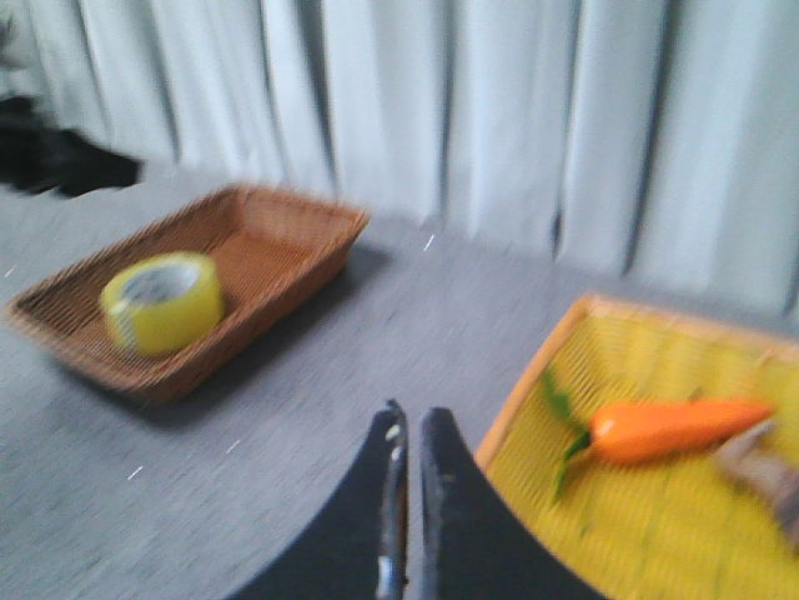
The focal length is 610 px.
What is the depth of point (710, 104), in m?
0.575
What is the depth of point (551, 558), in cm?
6.8
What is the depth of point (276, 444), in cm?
52.7
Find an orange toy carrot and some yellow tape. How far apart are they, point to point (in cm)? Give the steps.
Orange toy carrot: pixel (626, 431), depth ≈ 45.8 cm
Yellow tape: pixel (162, 303), depth ≈ 59.9 cm
Difference in the image plane ≈ 41.1 cm
Depth difference = 59.9 - 45.8 = 14.1 cm
Total distance = sqrt(difference in the image plane^2 + depth difference^2) = sqrt(41.1^2 + 14.1^2) = 43.5 cm
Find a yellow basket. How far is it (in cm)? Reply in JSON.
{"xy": [662, 530], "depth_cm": 42.5}
